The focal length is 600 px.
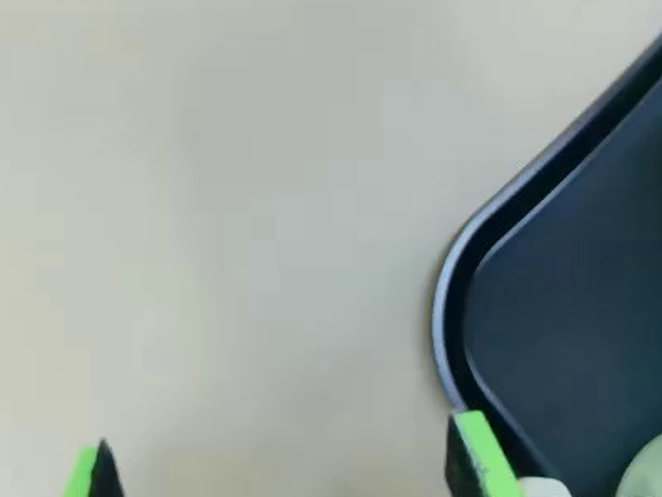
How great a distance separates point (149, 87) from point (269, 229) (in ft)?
0.295

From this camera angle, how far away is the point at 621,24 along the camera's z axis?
0.851ft

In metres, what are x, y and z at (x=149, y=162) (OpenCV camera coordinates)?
(-0.081, -0.038, 0.261)

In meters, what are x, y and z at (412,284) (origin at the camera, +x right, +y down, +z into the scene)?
(0.034, 0.015, 0.247)

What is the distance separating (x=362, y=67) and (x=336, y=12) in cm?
3.1

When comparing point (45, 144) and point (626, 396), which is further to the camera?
point (45, 144)

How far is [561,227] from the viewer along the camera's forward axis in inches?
9.65

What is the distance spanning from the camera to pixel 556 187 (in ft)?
0.811

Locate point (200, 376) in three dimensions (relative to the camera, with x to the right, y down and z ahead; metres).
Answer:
(-0.053, 0.054, 0.245)

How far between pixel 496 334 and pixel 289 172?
0.109 meters

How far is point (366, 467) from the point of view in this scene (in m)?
0.236

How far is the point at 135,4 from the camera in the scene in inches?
10.83

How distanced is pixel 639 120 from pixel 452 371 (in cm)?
14.2

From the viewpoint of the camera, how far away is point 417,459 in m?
0.236

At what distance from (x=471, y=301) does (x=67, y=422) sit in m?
0.181

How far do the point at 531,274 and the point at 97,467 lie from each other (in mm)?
186

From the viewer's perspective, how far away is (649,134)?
0.249 meters

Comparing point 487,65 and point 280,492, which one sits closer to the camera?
point 280,492

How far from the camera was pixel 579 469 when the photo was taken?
9.01 inches

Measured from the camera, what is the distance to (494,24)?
262 mm
